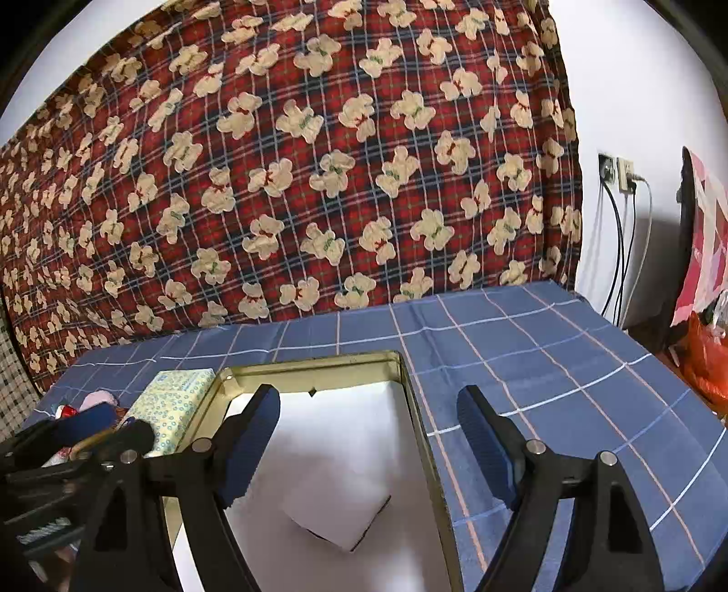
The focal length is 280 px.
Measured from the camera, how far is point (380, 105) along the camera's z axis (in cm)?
34.7

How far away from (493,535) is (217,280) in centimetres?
50.8

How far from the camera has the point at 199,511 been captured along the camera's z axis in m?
0.045

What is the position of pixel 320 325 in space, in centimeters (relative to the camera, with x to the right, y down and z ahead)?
(-7.6, 2.0, 44.7)

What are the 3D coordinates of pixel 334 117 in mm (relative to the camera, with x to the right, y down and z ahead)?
(-50, -299, 348)

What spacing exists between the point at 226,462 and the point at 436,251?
18.04 inches

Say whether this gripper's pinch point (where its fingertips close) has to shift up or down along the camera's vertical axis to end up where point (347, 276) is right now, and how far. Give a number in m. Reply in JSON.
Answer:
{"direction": "up", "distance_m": 0.100}

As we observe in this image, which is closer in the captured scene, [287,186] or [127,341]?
[287,186]

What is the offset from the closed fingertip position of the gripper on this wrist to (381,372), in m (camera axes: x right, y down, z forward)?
(0.014, 0.024, 0.153)

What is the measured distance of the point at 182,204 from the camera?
35.7 cm

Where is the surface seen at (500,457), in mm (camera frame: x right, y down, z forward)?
(40, 43, 69)

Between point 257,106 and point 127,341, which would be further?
point 127,341

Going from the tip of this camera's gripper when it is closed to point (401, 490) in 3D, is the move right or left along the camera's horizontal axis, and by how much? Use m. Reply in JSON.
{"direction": "right", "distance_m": 0.024}

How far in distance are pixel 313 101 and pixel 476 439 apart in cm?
45.7

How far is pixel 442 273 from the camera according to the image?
1.599 ft

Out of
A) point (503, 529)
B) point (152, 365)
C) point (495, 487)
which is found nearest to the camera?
point (495, 487)

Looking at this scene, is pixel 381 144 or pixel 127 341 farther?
pixel 127 341

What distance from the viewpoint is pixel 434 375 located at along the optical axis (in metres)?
0.309

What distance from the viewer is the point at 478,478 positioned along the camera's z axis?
0.184 meters

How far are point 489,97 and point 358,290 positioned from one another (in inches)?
16.85

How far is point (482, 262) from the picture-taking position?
1.589 ft

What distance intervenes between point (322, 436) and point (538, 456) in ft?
0.674

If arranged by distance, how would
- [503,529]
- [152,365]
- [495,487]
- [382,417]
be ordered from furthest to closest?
[152,365], [382,417], [503,529], [495,487]

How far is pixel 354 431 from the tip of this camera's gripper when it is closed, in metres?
0.128

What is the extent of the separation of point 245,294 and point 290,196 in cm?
18.8

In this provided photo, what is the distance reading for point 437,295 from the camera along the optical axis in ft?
1.623

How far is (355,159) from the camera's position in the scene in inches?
15.20
